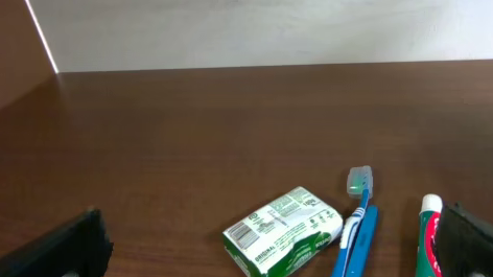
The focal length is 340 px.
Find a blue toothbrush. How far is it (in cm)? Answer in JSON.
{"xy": [360, 178], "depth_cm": 33.3}
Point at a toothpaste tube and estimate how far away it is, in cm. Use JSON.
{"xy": [425, 268], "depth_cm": 24.4}
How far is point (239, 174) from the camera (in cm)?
37.9
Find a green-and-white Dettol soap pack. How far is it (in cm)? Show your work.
Pixel: (279, 236)
Edge pixels: (240, 266), (323, 201)
Apparent span = sqrt((323 - 240)^2 + (266 - 201)^2) = 105 px
True span: about 8.6 cm
Depth = focal length * true span / apparent span = 340 * 8.6 / 105 = 27.8 cm
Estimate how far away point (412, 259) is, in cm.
26.8
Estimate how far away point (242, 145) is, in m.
0.425
